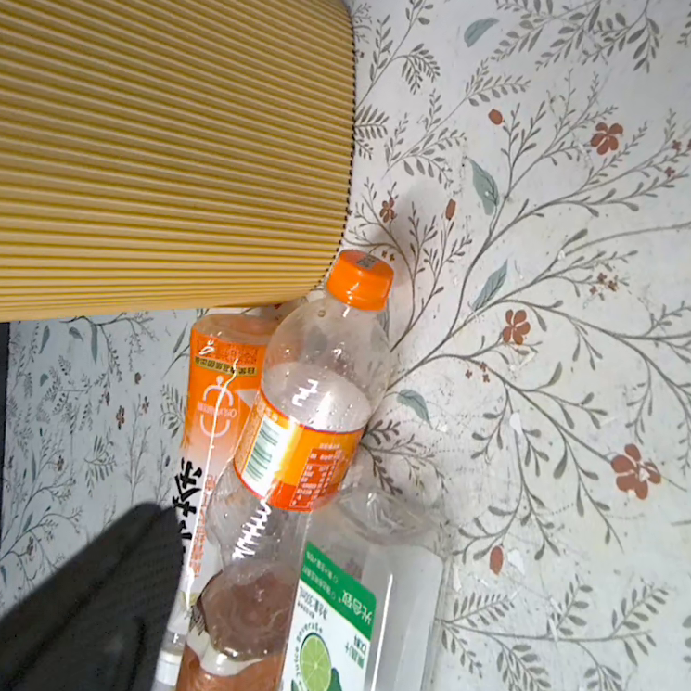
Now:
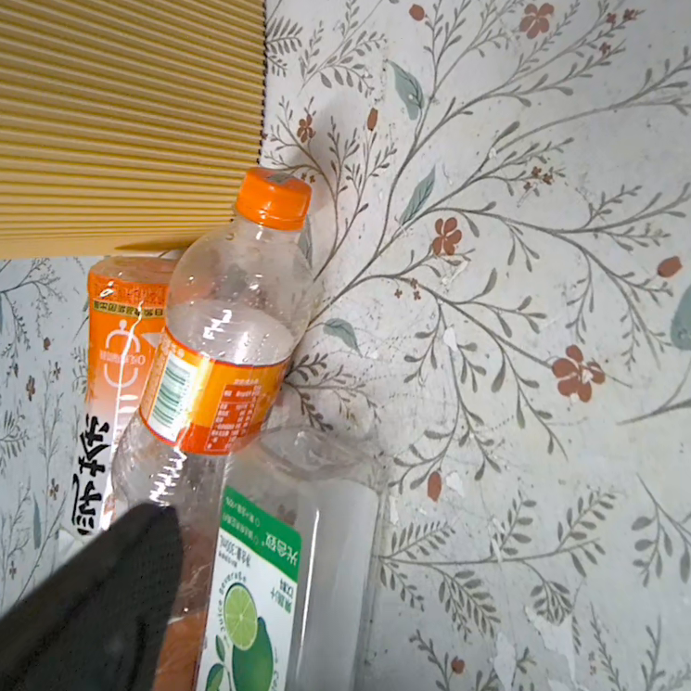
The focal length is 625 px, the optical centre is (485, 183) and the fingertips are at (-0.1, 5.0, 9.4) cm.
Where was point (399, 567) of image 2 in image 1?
[460, 633]
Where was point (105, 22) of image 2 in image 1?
[221, 111]
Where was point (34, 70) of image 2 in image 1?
[165, 151]
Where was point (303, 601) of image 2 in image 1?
[375, 659]
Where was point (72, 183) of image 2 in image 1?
[184, 249]
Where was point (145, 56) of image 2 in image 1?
[253, 142]
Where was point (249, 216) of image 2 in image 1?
[337, 295]
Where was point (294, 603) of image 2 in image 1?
[367, 660]
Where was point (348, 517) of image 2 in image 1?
[416, 581]
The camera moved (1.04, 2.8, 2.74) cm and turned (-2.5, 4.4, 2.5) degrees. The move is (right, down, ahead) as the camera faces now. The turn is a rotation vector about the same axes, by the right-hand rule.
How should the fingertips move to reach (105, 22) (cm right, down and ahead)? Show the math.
Match in image 1: (221, 111)
Lens distortion: small
Corrected for the turn = (221, 111) rotated by (2.5, -4.4, -2.5) degrees = (157, 93)
Parallax in y = 93 - 22 = 71 px
Pixels from centre = 93 - 183 = -90 px
Depth = (focal length * move down - pixels from centre * move ahead) / parallax = (625 * 2.8 - (-90) * 2.74) / 71 = (1750 - (-246.6)) / 71 = 1996.6 / 71 = 28.1 cm
Right of the camera ≈ -17.0 cm
Down from the camera ≈ -6.8 cm
Offset = (right, down, depth) - fingertips = (-17.0, -6.8, 28.1) - (-0.1, 5.0, 9.4) = (-16.9, -11.8, 18.7) cm
Between the fingers? no
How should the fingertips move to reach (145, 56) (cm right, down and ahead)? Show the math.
Match in image 1: (253, 142)
Lens distortion: small
Corrected for the turn = (253, 142) rotated by (2.5, -4.4, -2.5) degrees = (193, 124)
Parallax in y = 124 - 56 = 68 px
Pixels from centre = 124 - 183 = -59 px
Depth = (focal length * move down - pixels from centre * move ahead) / parallax = (625 * 2.8 - (-59) * 2.74) / 68 = (1750 - (-161.66)) / 68 = 1911.66 / 68 = 28.1 cm
Right of the camera ≈ -15.3 cm
Down from the camera ≈ -5.4 cm
Offset = (right, down, depth) - fingertips = (-15.3, -5.4, 28.1) - (-0.1, 5.0, 9.4) = (-15.2, -10.4, 18.7) cm
Between the fingers? no
